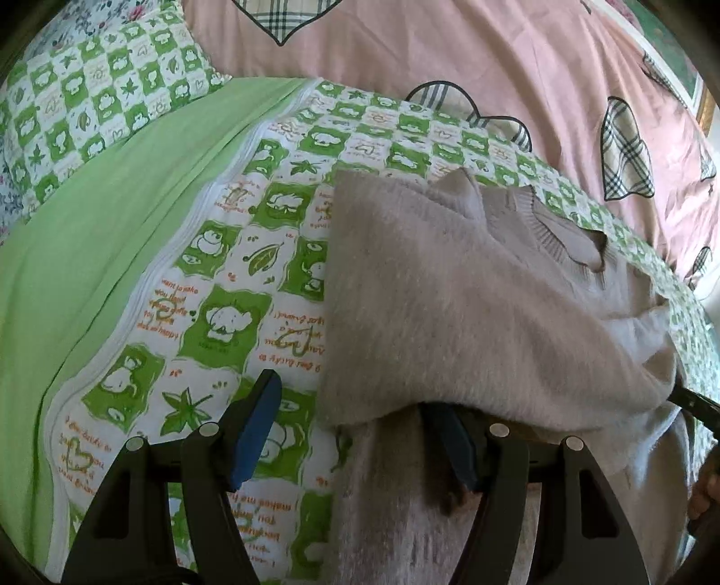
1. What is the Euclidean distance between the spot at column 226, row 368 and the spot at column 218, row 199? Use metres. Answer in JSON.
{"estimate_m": 0.127}
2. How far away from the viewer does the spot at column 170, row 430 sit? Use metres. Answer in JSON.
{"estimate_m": 0.095}
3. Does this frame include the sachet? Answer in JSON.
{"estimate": false}
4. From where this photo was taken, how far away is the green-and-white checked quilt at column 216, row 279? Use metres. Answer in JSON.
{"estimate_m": 0.145}
